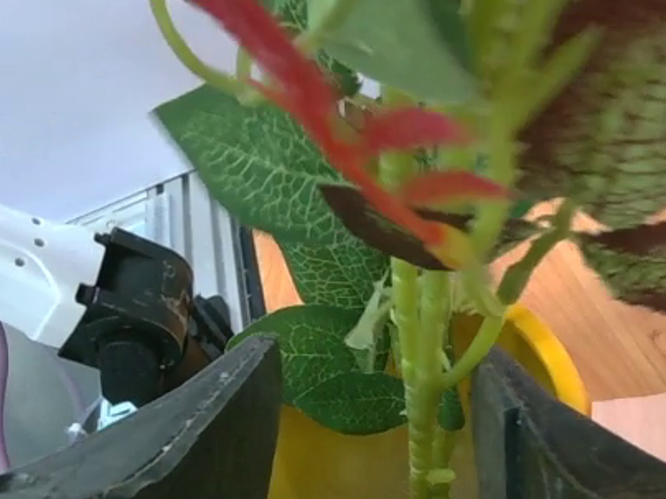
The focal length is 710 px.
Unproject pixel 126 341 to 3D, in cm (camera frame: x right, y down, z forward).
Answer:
(-12.4, 5.6, 44.1)

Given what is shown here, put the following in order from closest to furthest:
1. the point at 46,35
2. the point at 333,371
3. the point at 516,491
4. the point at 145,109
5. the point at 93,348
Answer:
the point at 516,491, the point at 333,371, the point at 93,348, the point at 46,35, the point at 145,109

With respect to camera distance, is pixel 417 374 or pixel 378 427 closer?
pixel 417 374

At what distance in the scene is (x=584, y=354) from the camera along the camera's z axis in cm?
45.7

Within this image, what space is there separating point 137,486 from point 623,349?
43.1 cm

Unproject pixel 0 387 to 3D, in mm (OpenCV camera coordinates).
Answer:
(-292, 123, 653)

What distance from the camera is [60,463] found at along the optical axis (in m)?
0.085

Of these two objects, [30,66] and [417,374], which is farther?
[30,66]

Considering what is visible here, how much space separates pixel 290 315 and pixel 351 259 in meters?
0.031

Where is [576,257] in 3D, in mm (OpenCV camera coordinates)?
(182, 6, 513)

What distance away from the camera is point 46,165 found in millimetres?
758

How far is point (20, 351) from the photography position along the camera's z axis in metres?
0.680

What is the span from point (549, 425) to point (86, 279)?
388 millimetres

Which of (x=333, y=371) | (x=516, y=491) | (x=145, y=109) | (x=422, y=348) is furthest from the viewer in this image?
(x=145, y=109)

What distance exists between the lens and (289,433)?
0.607 ft

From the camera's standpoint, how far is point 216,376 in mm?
119

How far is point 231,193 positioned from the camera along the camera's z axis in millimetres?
146

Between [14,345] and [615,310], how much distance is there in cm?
54.1

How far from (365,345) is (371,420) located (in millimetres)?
23

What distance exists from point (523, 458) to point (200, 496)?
0.041m

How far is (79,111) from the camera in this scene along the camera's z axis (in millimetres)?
724

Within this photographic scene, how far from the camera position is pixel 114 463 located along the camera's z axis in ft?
0.273

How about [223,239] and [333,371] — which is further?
[223,239]
